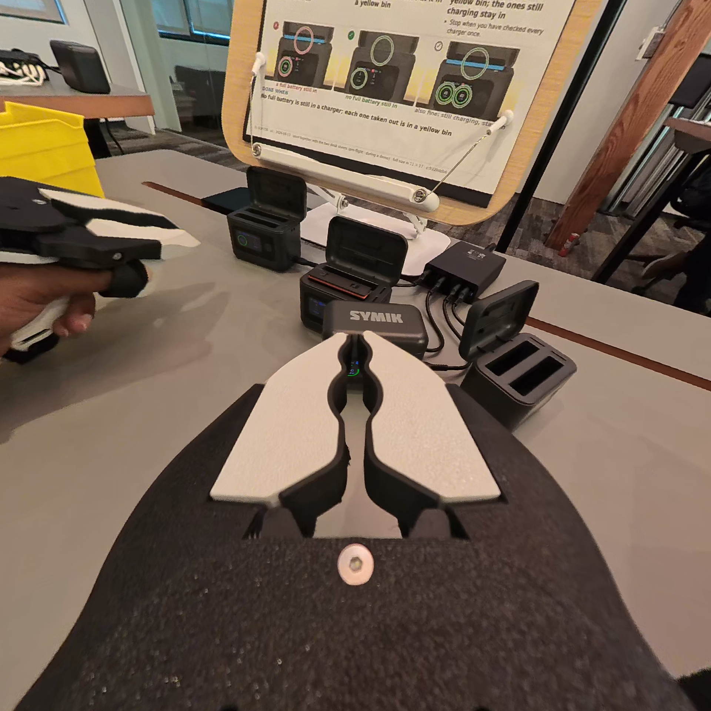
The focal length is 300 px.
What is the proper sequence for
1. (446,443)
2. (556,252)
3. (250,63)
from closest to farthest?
(446,443) → (250,63) → (556,252)

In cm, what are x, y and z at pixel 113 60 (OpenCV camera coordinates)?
(-241.9, -295.2, 298.2)

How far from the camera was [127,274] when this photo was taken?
221 mm

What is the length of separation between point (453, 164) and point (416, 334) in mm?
180

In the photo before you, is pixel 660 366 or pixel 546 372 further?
pixel 660 366

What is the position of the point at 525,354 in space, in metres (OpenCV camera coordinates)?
(0.136, -0.001, 0.238)

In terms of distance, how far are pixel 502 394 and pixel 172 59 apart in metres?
5.079

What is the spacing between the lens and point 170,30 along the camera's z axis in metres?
3.324

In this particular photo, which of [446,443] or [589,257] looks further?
[589,257]

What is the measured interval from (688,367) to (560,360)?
0.217m

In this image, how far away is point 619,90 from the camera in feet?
8.312

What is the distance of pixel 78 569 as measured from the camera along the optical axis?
146 mm

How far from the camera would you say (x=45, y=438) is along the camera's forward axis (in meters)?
0.189

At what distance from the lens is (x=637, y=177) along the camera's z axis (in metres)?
3.126

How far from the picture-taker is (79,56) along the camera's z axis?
495 millimetres

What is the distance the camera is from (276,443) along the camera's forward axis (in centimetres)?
7.5

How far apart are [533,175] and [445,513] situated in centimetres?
152.5
